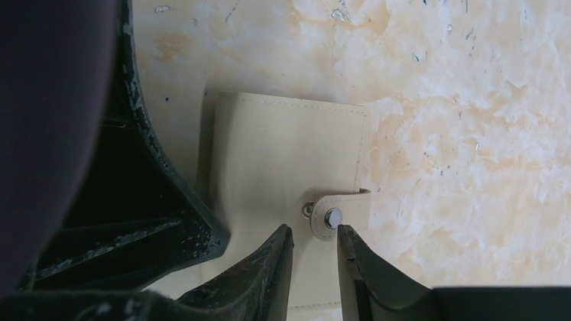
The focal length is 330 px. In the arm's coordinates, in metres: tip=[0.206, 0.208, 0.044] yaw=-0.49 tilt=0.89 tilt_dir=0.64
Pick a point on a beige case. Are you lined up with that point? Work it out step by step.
Beige case: pixel (289, 141)
Spot straight below the gripper: (307, 226)
Gap right in the image ≈ -0.009 m
Gap up in the image ≈ 0.040 m
Image right, in the arm's axes = (cos(yaw), sin(yaw)) = (cos(-0.49), sin(-0.49)) = (0.882, -0.471)
Image up, in the arm's axes = (-sin(yaw), cos(yaw)) = (0.471, 0.882)
Move = gap right * image right + gap up * image up = -0.009 * (0.882, -0.471) + 0.040 * (0.471, 0.882) = (0.011, 0.040) m
Target = tip + move = (0.206, 0.208) + (0.011, 0.040) = (0.217, 0.248) m
Distance to move = sqrt(0.011^2 + 0.040^2) = 0.041 m
Lined up (within 0.02 m)? 0.041 >= 0.02, so no
